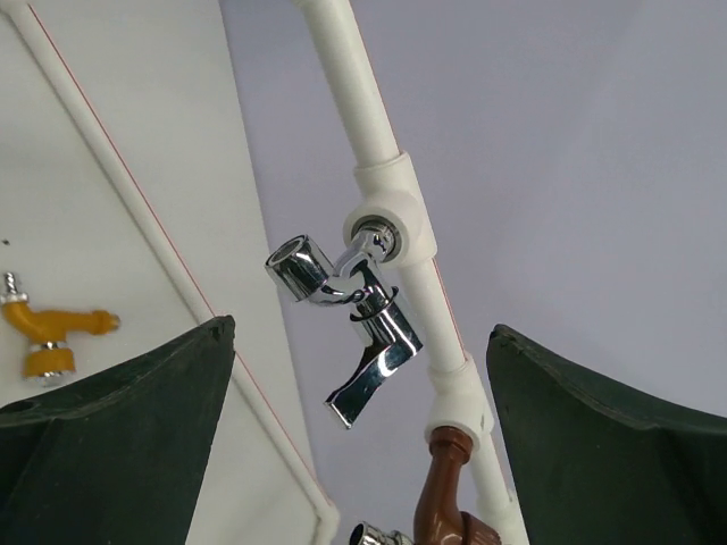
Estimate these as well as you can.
What's the range from the camera to the surface at column 470, row 162?
Answer:
677mm
From where this photo was taken, how far away is the surface at column 167, row 500?
Answer:
98mm
Going by depth from the camera, is the surface at column 521, row 425 the nearer one relative to the surface at column 646, row 38?
Answer:
yep
Which is the far one, the surface at column 283, row 355 or the surface at column 387, row 304?
Answer:
the surface at column 283, row 355
depth of the surface at column 281, row 53
Answer:
776mm
Estimate the distance that separates the surface at column 521, row 425 and the surface at column 281, row 53.
Answer:
810mm
